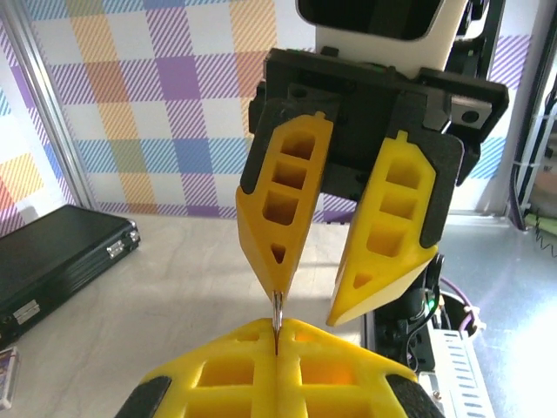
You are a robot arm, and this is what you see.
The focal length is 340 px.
Say how much deeper point (x=90, y=275) sits than point (x=173, y=321).
Options: 0.464 m | 0.259 m | 0.144 m | 0.080 m

0.080 m

Say how much deeper point (x=190, y=113) sits than point (x=437, y=367).
Options: 0.344 m | 0.542 m

0.344 m

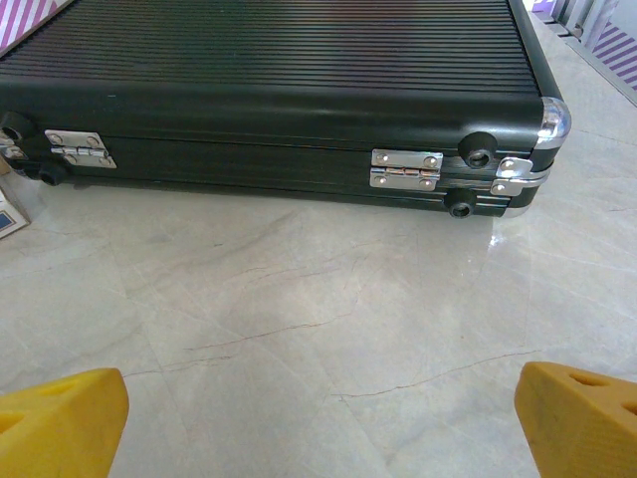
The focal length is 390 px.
Say how much deeper point (x=146, y=204) sits than point (x=394, y=349).
Options: 0.064 m | 0.096 m

0.064 m

Say how much deeper point (x=603, y=282) sits than point (x=478, y=373).
Options: 0.024 m | 0.041 m

0.024 m

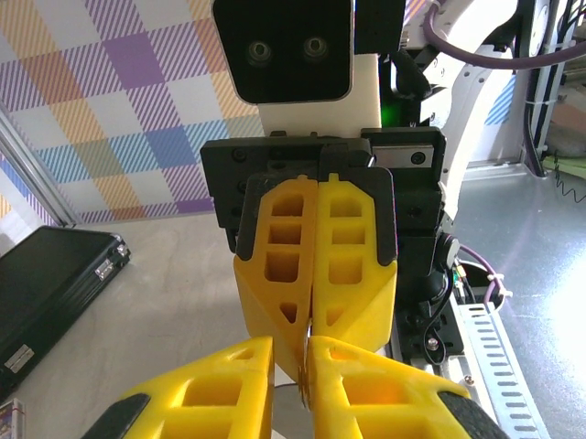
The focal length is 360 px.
Say how much deeper point (x=101, y=404) sits than point (x=291, y=183).
Options: 0.556 m | 0.972 m | 1.697 m | 0.318 m

0.318 m

Say how much deeper point (x=382, y=320) sits than point (x=248, y=347).

0.023 m

